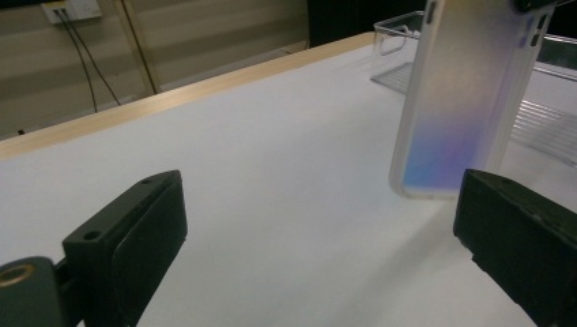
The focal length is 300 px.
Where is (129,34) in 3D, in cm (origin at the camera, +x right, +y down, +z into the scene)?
(-68.3, -55.4, 125.9)

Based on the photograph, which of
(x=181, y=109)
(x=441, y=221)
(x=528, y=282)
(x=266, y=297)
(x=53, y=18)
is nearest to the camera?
(x=528, y=282)

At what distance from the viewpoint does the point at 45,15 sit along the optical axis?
3.457 ft

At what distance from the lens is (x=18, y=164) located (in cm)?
29.7

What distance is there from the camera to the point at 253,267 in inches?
7.91

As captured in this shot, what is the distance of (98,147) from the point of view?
0.313m

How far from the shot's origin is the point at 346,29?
4.224 feet

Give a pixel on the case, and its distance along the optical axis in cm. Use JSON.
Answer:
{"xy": [464, 96], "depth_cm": 18.0}

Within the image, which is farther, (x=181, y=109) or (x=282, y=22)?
(x=282, y=22)

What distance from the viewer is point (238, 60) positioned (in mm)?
1642

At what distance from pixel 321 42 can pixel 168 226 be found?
1.477 metres

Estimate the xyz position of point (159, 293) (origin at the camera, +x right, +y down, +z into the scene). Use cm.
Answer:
(-8.3, 8.4, 18.9)

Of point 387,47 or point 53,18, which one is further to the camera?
point 53,18

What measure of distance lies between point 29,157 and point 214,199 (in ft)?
0.713

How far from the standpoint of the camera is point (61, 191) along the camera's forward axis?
26.5 cm

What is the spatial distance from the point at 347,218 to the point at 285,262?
61mm

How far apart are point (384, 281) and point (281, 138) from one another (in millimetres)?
175

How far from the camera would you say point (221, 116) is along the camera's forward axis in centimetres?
35.2
